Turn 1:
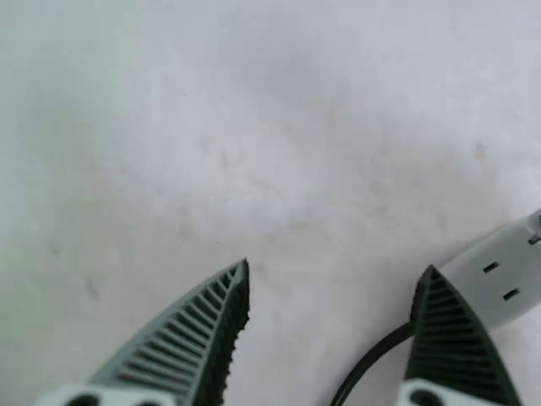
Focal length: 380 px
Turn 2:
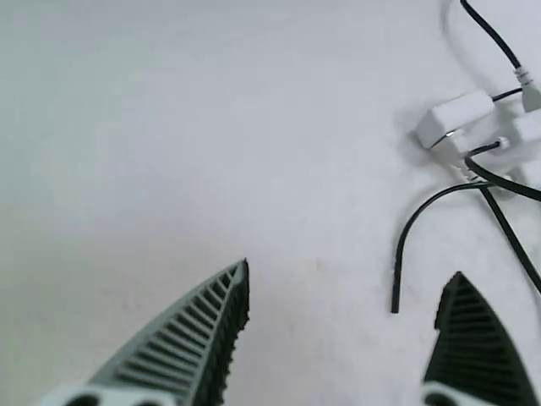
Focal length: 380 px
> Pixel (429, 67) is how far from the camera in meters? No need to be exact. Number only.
0.31
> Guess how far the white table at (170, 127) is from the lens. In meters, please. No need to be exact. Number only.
0.29
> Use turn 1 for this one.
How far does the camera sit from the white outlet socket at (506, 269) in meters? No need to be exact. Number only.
0.15
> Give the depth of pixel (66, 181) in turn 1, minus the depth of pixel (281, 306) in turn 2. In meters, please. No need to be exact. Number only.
-0.05
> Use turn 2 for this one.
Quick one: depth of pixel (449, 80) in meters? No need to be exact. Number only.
0.30
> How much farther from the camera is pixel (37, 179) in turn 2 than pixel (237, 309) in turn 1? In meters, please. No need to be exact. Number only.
0.16
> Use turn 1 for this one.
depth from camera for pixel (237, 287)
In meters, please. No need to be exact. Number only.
0.11
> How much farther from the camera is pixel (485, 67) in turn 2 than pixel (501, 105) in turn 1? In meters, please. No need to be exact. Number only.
0.13
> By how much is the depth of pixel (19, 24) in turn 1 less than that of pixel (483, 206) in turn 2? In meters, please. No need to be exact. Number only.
0.06
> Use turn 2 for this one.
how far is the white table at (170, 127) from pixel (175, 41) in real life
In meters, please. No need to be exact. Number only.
0.08
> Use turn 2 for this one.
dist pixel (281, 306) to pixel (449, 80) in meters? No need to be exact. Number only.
0.22
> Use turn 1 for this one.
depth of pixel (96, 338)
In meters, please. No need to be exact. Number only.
0.17
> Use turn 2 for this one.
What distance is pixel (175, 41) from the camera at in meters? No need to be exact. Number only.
0.32
